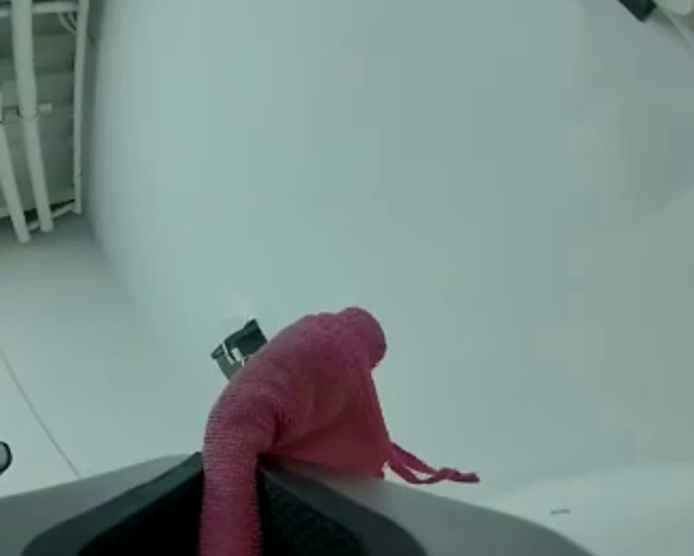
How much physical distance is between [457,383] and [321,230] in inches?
15.08

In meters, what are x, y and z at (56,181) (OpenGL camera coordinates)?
(-1.858, 0.704, -1.502)

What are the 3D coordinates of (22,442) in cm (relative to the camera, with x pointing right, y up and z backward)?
(-159.0, -87.8, -95.5)

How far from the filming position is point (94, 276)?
162.8 centimetres

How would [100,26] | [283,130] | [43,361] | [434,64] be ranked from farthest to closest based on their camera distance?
1. [43,361]
2. [100,26]
3. [283,130]
4. [434,64]

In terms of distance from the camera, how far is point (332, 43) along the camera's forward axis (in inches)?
19.77

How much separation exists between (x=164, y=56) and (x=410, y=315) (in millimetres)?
976

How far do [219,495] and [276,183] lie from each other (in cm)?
67.2

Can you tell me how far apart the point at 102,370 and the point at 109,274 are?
66.4 centimetres

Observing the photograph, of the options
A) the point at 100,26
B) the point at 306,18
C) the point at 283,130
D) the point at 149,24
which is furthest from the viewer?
the point at 100,26

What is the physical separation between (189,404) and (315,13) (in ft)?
5.62

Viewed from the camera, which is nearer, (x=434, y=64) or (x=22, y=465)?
(x=434, y=64)

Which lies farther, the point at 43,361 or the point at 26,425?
the point at 43,361

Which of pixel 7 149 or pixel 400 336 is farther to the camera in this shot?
pixel 7 149

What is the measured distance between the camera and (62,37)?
100.4cm

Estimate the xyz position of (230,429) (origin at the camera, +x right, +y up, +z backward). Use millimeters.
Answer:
(-34, -48, -90)

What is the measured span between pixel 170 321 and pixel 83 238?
1169 mm

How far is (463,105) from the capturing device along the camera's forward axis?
44.1 centimetres

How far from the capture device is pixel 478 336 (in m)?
0.54

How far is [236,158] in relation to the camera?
730 millimetres

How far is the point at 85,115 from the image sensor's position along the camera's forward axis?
120.2 cm

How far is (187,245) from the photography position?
0.99 m

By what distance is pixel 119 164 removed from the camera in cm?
113.5
